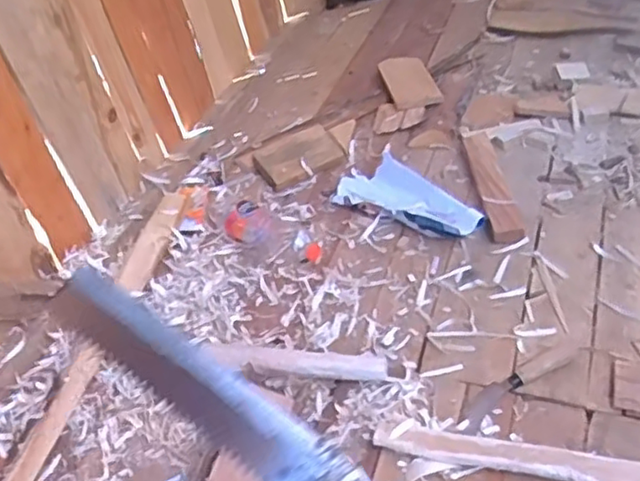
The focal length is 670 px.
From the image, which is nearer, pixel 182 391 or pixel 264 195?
pixel 182 391

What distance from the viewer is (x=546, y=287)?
96.1 centimetres

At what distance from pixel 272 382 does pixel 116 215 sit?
1.514 ft

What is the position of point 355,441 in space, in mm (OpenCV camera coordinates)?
(42, 241, 809)

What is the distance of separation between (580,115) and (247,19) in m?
0.76

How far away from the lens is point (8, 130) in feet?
3.08

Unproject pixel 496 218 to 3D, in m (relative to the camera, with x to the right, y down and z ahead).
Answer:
(0.276, -0.034, 1.051)

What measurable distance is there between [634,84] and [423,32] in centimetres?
51.3

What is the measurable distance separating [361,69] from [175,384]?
125.5 cm

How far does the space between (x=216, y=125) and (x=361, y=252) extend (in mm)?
503

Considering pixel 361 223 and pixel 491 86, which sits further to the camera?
pixel 491 86

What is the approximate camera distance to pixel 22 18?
93.6 cm

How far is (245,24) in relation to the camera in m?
1.53

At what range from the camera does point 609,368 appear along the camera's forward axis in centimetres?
83.9

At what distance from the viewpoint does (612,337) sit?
881mm

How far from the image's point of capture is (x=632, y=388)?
2.660 feet

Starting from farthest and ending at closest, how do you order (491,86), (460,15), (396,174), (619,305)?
(460,15)
(491,86)
(396,174)
(619,305)

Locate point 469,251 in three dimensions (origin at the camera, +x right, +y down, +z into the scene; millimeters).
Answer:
(230, 17, 1031)

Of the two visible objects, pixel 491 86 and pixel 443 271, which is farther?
pixel 491 86

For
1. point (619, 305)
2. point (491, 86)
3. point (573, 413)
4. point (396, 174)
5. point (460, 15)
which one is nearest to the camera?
point (573, 413)

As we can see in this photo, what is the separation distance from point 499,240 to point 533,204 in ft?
0.33

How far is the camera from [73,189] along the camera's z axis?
107.4 centimetres

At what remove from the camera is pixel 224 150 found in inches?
52.35
